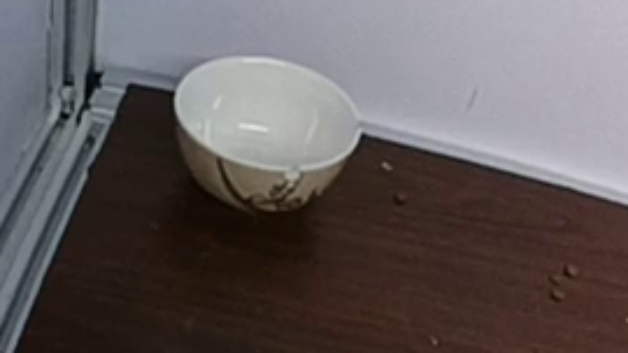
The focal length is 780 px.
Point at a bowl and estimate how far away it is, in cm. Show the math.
Location: (266, 126)
Opposite edges: (177, 134), (359, 134)
Size in the image = 359 − 177 = 182 px
True size ≈ 11.3 cm
Distance from the camera = focal length × true size ÷ size in the image = 780 × 11.3 ÷ 182 = 48.4 cm
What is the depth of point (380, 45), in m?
0.565
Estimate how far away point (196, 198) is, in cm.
50.5
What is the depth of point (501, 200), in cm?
56.6
